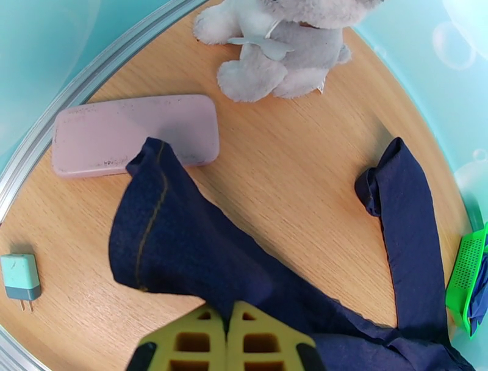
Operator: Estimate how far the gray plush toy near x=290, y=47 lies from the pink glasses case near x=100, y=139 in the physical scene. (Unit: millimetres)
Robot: 179 millimetres
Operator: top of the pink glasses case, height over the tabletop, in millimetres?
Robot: 30 millimetres
